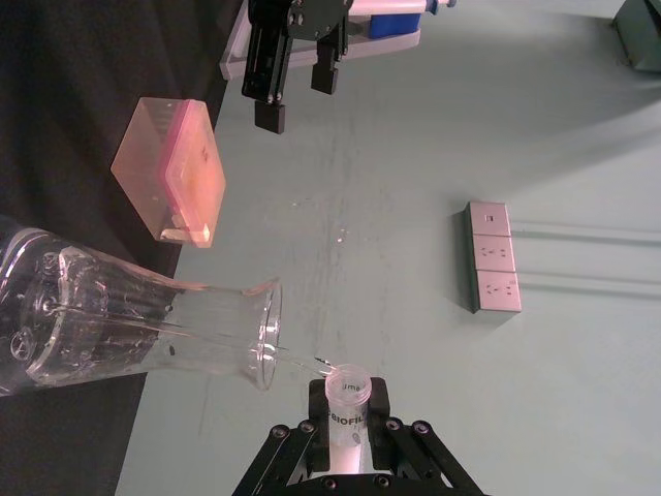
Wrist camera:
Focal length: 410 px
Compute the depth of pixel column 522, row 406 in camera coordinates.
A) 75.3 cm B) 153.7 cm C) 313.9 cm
A) 75.3 cm
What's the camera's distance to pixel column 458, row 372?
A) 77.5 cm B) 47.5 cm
A) 77.5 cm
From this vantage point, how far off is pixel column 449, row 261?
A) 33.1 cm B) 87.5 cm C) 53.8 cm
B) 87.5 cm
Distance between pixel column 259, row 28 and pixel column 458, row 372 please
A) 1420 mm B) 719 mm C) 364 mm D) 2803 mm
B) 719 mm
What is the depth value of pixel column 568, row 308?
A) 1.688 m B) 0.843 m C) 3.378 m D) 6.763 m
B) 0.843 m
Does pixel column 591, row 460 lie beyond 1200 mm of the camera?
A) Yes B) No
B) No
